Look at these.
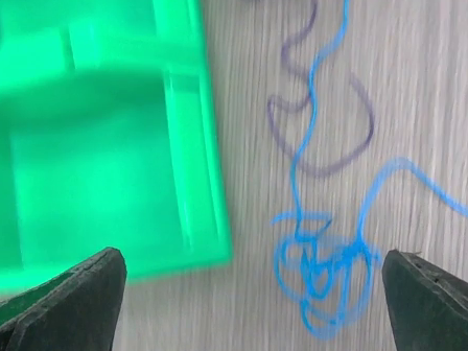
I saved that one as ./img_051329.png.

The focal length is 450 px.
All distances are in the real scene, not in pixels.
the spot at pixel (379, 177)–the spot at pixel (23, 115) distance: 23 centimetres.
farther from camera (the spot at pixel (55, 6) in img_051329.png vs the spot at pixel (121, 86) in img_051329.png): The spot at pixel (55, 6) in img_051329.png.
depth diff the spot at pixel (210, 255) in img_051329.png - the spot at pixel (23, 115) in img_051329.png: -5 centimetres.
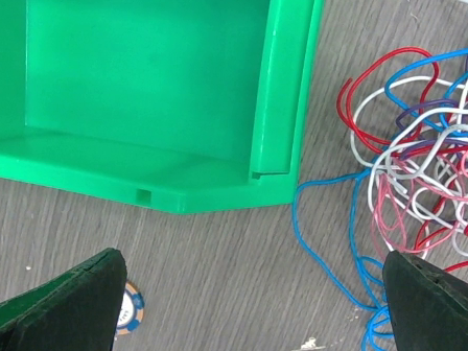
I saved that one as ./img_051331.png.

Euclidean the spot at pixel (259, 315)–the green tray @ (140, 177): 12 centimetres.
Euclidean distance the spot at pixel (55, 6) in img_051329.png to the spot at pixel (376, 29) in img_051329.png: 23 centimetres.
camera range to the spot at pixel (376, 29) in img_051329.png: 27 centimetres.
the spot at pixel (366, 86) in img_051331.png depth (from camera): 23 centimetres.
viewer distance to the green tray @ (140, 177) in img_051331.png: 20 centimetres.
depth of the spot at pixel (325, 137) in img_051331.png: 24 centimetres.
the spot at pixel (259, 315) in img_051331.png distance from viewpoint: 27 centimetres.
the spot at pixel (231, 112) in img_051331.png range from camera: 25 centimetres.
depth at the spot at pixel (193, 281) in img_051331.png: 28 centimetres.
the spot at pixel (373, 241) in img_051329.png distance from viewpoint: 26 centimetres.
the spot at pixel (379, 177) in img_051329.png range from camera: 27 centimetres.
